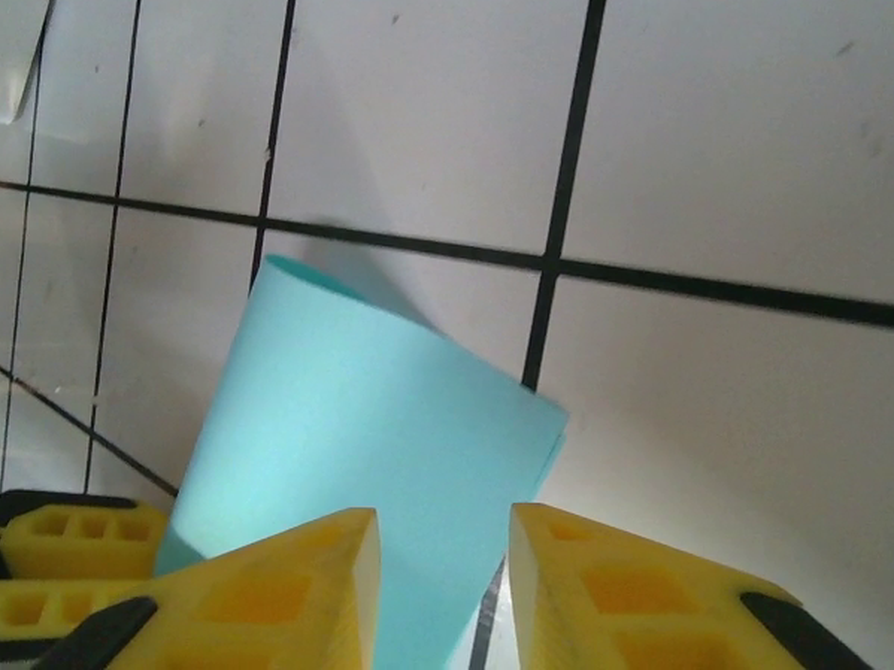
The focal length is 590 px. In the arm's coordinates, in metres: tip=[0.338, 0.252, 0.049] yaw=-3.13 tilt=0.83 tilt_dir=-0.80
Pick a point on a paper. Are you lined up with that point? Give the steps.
Paper: pixel (355, 446)
Spot straight below the gripper: (550, 495)
Gap right in the picture ≈ -0.049 m
Gap up in the picture ≈ 0.008 m
Picture right, in the arm's axes = (cos(yaw), sin(yaw)) = (cos(-3.13), sin(-3.13)) = (-1.000, -0.012)
Picture up, in the arm's axes = (-sin(yaw), cos(yaw)) = (0.012, -1.000)
Move = gap right × picture right + gap up × picture up = -0.049 × (-1.000, -0.012) + 0.008 × (0.012, -1.000) = (0.049, -0.007) m
Target = tip + move = (0.338, 0.252) + (0.049, -0.007) = (0.387, 0.245) m
Length of the move = √(0.049² + (-0.007)²) = 0.049 m
Lined up (within 0.02 m)? 0.049 ≥ 0.02, so no
